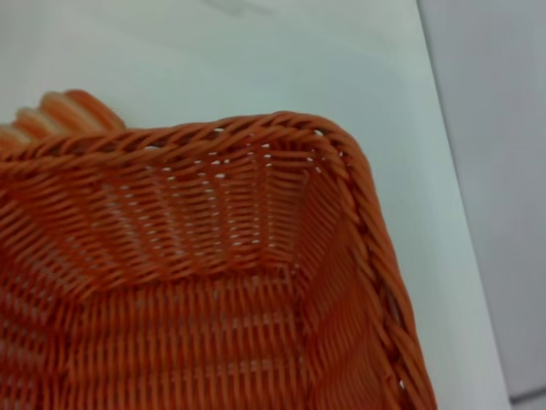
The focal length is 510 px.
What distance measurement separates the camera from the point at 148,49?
1.368 feet

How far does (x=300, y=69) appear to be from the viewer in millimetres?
449

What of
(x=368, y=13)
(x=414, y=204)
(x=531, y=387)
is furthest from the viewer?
(x=368, y=13)

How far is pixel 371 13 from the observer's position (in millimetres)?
510

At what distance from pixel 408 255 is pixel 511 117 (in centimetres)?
12.3

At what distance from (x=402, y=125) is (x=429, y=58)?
0.311 feet

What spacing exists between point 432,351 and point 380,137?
177 millimetres

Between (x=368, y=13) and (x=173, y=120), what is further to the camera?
(x=368, y=13)

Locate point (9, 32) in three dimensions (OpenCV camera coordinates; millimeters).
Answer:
(-202, -130, 391)

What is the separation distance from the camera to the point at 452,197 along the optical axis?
0.420 m

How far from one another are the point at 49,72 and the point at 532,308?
37.1cm

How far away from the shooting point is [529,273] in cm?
33.7

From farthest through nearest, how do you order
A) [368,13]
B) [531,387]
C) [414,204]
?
[368,13], [414,204], [531,387]

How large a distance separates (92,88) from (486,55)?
0.993 feet

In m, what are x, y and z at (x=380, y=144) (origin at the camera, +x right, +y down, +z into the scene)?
(0.085, -0.051, 0.429)

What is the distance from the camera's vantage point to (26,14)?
40.4 centimetres

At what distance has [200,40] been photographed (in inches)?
17.17

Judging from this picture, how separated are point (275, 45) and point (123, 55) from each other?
5.11 inches

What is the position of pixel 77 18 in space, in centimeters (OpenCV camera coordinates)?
(-16.0, -14.9, 41.4)

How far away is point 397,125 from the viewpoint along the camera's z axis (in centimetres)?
44.5

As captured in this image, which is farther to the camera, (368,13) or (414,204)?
(368,13)

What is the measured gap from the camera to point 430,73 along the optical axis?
488 mm
